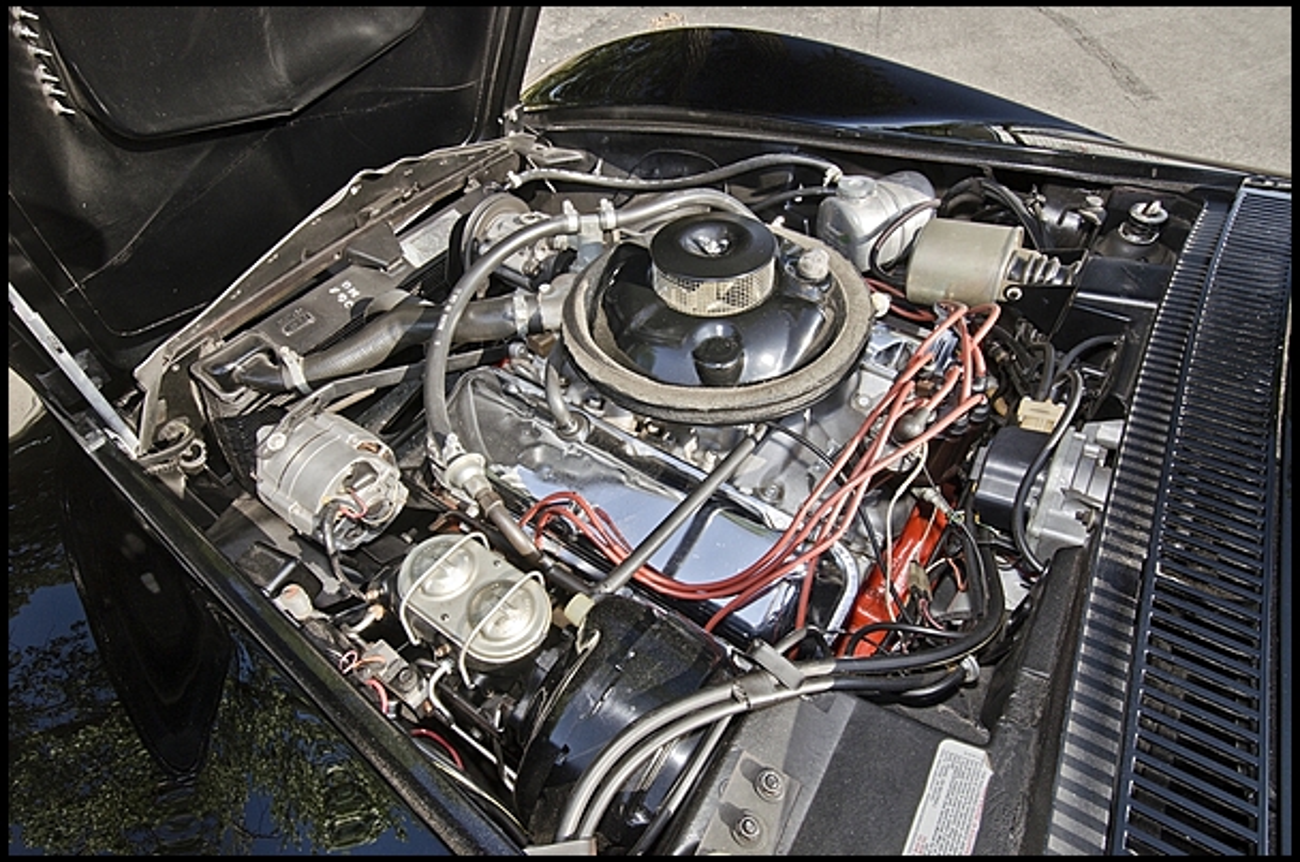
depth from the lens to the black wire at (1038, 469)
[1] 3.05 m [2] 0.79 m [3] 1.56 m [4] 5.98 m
3

